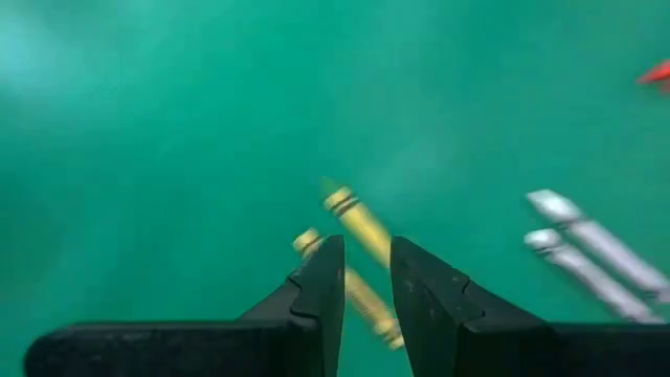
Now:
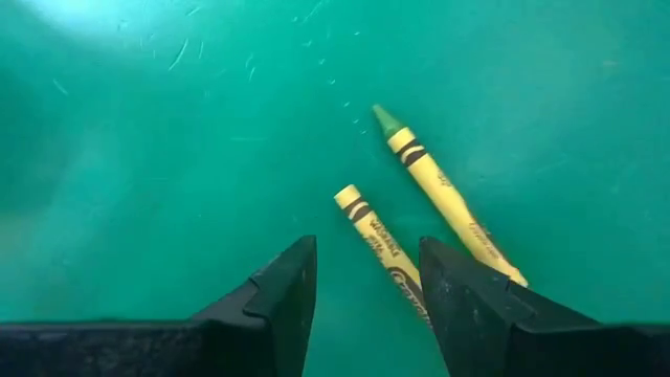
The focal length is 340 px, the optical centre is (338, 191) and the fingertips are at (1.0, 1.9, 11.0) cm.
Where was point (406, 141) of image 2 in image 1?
[340, 199]
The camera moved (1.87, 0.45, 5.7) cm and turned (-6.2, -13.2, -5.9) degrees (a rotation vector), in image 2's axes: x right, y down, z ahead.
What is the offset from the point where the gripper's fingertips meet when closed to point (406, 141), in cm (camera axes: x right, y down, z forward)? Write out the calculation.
Match in image 1: (340, 199)
Lens distortion: small
With the camera's turn undone = (340, 199) rotated by (6.2, 13.2, 5.9) degrees = (421, 166)
Shift in y = 166 - 141 = 25 px
Pixels from centre = 166 - 191 = -25 px
Depth = (focal length × move down - pixels from centre × move ahead) / shift = (340 × 0.45 - (-25) × 5.7) / 25 = (153 - (-142.5)) / 25 = 295.5 / 25 = 11.8 cm
Right of the camera = (x - centre x) × depth / focal length = (406 - 338) × 11.8 / 340 = 2.4 cm
Down from the camera = (y - centre y) × depth / focal length = (141 - 191) × 11.8 / 340 = -1.7 cm
Offset = (right, down, depth) - fingertips = (2.4, -1.7, 11.8) - (1.0, 1.9, 11.0) = (1.4, -3.6, 0.8) cm
Between the fingers? no
